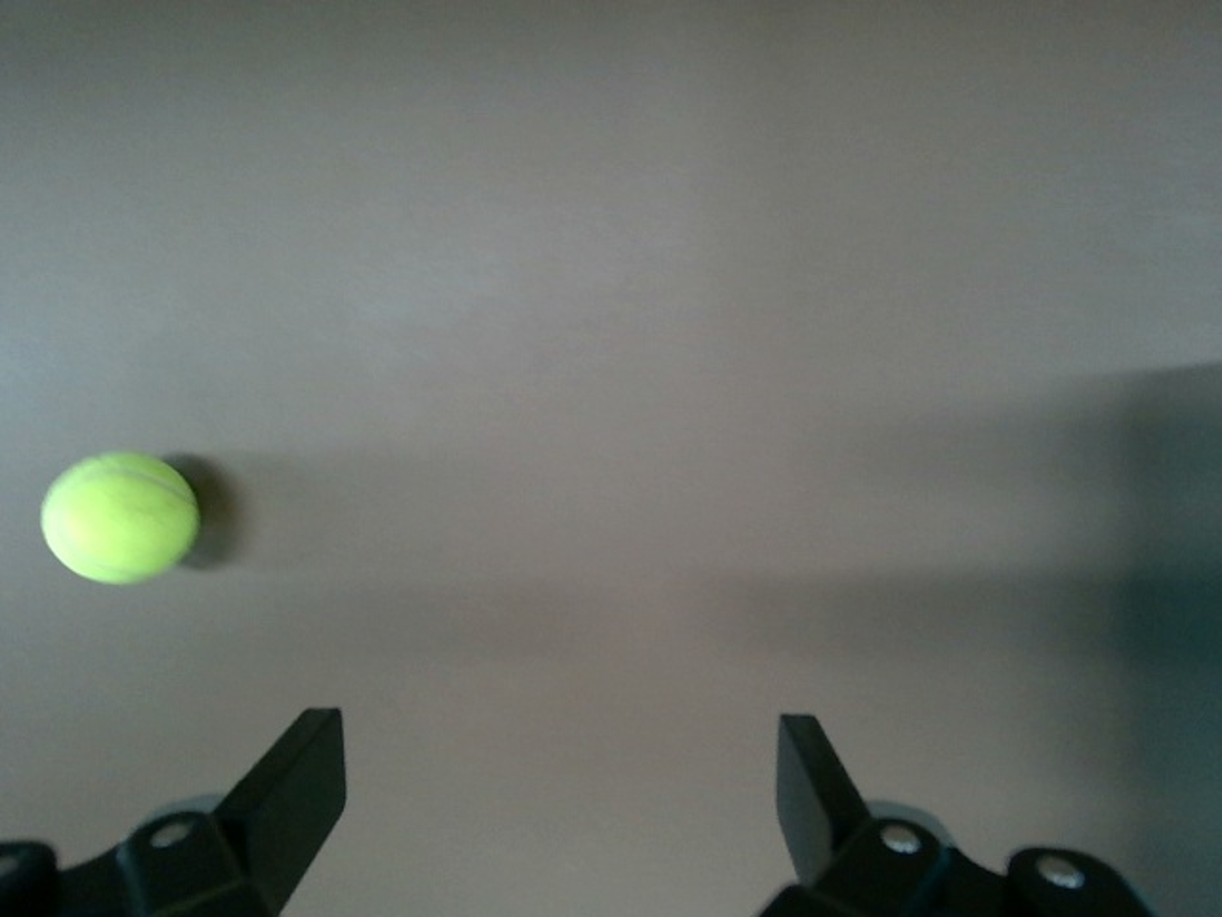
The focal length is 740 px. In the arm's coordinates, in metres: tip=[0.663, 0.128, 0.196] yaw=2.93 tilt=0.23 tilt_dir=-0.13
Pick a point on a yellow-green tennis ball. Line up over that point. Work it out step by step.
Yellow-green tennis ball: at (121, 514)
Where the gripper would land: (682, 532)
Offset right in the image ≈ -0.260 m
Offset up in the image ≈ 0.012 m
Image right, in the arm's axes = (cos(yaw), sin(yaw)) = (cos(2.93), sin(2.93)) = (-0.978, 0.210)
Image up, in the arm's axes = (-sin(yaw), cos(yaw)) = (-0.210, -0.978)
Move = offset right * image right + offset up * image up = -0.260 * (-0.978, 0.210) + 0.012 * (-0.210, -0.978) = (0.252, -0.066) m
Target = tip + move = (0.663, 0.128) + (0.252, -0.066) = (0.915, 0.062) m
Distance to move = sqrt(0.252^2 + (-0.066)^2) = 0.260 m
Lined up before moving (within 0.02 m)? 0.260 >= 0.02, so no
